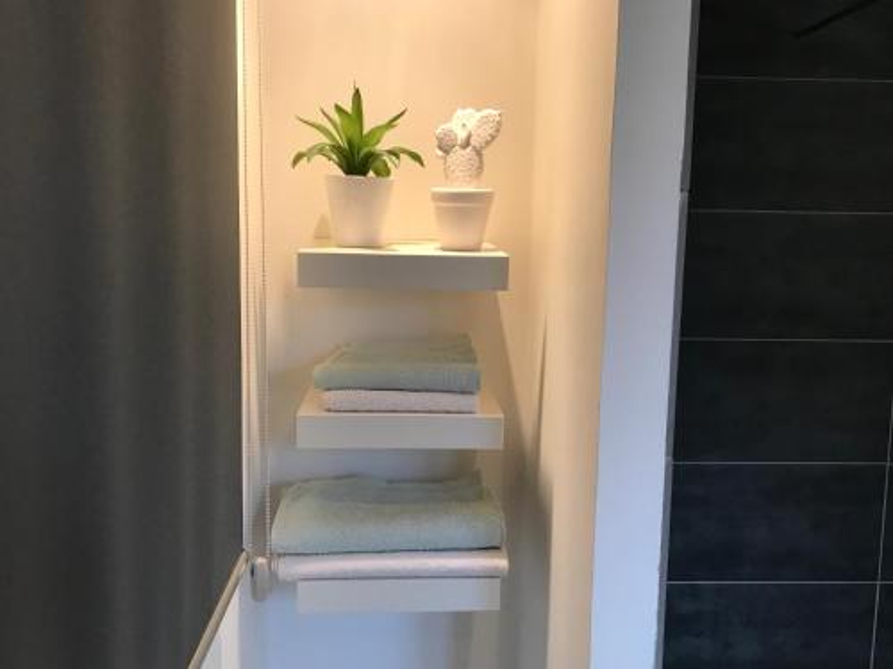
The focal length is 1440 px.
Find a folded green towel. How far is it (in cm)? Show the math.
Position in the image: (386, 516)
Endpoints: (275, 518), (500, 514)
Apparent size = √((500 - 275)² + (518 - 514)²) = 225 px
Real size ≈ 33.5 cm
Depth = focal length · real size / apparent size = 1440 · 33.5 / 225 = 214.4 cm
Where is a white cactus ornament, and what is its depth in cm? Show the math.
Position in the image: (467, 143)
Endpoints: (450, 184), (481, 109)
Apparent size = √((481 - 450)² + (184 - 109)²) = 81 px
Real size ≈ 12.0 cm
Depth = focal length · real size / apparent size = 1440 · 12.0 / 81 = 213.3 cm
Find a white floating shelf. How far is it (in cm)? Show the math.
Position in the image: (404, 268)
Endpoints: (299, 266), (508, 270)
Apparent size = √((508 - 299)² + (270 - 266)²) = 209 px
Real size ≈ 30.1 cm
Depth = focal length · real size / apparent size = 1440 · 30.1 / 209 = 207.4 cm
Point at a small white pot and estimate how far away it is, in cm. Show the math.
Position in the image: (358, 209)
Endpoints: (356, 177), (359, 245)
Apparent size = √((359 - 356)² + (245 - 177)²) = 68 px
Real size ≈ 10.0 cm
Depth = focal length · real size / apparent size = 1440 · 10.0 / 68 = 211.8 cm
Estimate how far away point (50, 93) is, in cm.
133.5
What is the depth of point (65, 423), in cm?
136.5
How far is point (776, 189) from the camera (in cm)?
226.2
